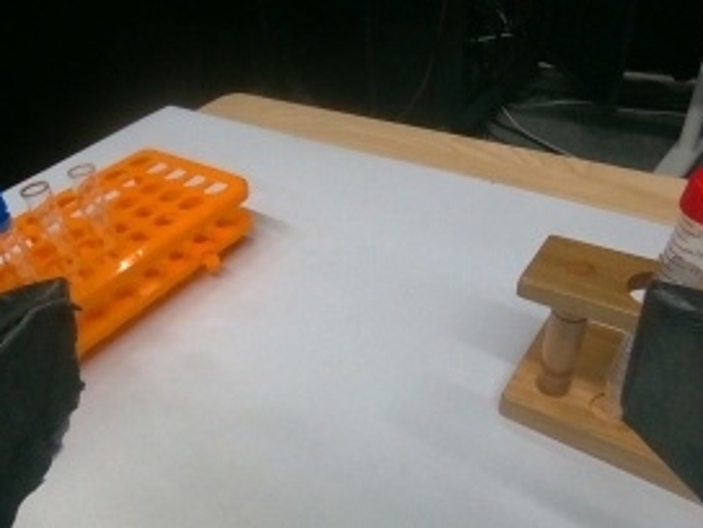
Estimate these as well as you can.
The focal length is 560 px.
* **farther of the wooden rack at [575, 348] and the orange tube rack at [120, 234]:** The orange tube rack
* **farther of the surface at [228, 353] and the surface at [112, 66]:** The surface at [112, 66]
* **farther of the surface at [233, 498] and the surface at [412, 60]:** The surface at [412, 60]
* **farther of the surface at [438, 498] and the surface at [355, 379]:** The surface at [355, 379]
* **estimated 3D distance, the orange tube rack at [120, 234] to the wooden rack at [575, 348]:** 26.8 centimeters
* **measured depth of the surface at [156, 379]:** 30.9 centimeters
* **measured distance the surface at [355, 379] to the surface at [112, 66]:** 118.6 centimeters
